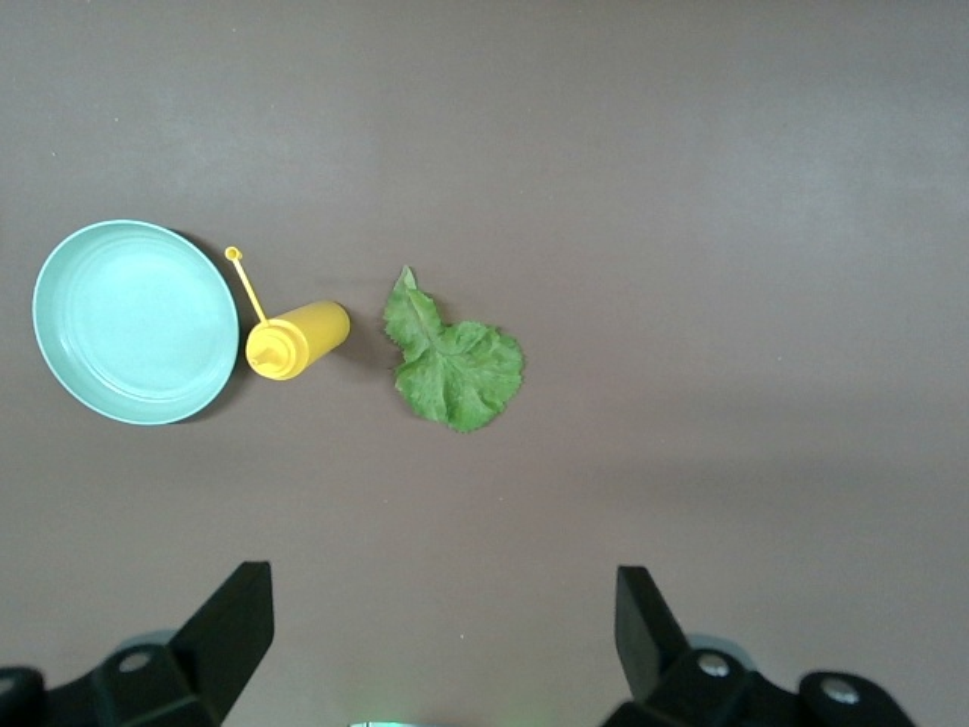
When the green lettuce leaf and the yellow squeeze bottle are compared by distance to the fingertips, the closer is the yellow squeeze bottle.
